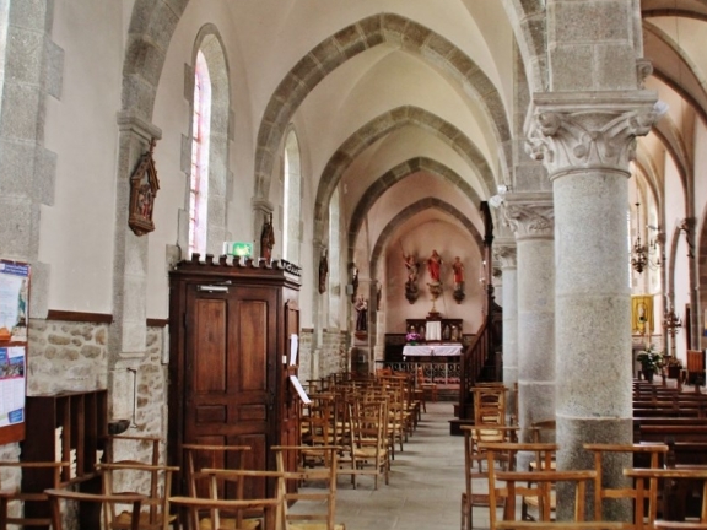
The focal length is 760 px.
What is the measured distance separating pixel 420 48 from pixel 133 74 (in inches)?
246

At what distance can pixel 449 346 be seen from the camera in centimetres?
2217

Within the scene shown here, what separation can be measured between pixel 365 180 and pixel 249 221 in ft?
30.6

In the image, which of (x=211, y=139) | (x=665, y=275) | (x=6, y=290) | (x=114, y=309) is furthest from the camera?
(x=665, y=275)

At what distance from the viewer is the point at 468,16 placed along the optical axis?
10904mm

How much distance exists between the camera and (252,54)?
36.2ft

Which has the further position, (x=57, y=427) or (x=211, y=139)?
(x=211, y=139)

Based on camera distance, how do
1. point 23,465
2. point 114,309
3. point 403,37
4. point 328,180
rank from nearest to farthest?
point 23,465 → point 114,309 → point 403,37 → point 328,180

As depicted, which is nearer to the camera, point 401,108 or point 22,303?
point 22,303

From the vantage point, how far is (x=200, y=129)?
32.4ft

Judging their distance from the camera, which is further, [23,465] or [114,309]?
[114,309]

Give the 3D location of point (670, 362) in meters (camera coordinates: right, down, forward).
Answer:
(8.16, 2.51, 19.40)

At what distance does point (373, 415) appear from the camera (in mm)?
9883

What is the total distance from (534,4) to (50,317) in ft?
15.4

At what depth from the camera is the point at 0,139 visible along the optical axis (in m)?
5.41

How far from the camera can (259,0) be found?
10601 mm

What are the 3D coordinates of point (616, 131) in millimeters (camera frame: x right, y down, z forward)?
(1768, -894, 5082)

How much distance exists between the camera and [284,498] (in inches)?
154

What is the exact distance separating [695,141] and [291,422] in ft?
44.0

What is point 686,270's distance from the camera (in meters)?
19.1

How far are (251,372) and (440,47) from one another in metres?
6.80

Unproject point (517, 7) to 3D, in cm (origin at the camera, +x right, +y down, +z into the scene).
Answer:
(141, -221, 651)

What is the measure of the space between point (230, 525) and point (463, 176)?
639 inches
